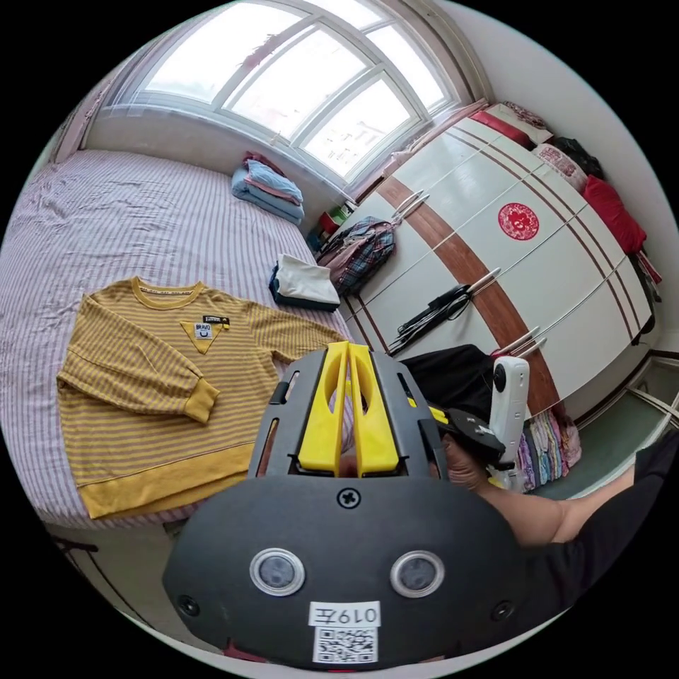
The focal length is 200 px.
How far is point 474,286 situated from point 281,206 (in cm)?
162.8

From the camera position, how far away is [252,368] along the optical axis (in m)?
0.648

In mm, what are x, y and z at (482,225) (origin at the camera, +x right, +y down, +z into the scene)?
(1097, -912, 1166)

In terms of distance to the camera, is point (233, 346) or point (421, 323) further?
point (421, 323)

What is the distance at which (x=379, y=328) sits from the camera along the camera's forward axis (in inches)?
71.58

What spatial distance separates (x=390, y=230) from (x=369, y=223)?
0.236 m

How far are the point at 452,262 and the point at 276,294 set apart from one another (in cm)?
133.6

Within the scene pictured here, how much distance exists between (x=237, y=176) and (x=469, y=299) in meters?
2.081

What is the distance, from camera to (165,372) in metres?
0.427

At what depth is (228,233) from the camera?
897mm

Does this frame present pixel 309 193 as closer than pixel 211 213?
No

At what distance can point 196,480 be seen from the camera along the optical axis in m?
0.342

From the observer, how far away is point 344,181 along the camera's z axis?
1.990 meters

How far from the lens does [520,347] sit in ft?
3.436

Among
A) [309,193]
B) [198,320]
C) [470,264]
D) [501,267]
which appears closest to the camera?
[198,320]

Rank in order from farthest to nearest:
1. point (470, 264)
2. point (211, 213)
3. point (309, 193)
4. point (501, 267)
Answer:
1. point (309, 193)
2. point (470, 264)
3. point (501, 267)
4. point (211, 213)

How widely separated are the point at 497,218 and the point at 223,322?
1.914 m

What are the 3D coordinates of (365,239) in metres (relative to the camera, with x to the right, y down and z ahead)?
(0.209, -0.917, 1.623)

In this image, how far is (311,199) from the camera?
6.175 feet

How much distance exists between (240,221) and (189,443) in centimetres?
123.5

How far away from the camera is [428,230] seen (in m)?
1.466

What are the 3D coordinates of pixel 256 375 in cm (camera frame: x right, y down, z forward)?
(-29.4, 11.1, 64.3)

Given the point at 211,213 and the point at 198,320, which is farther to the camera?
the point at 211,213
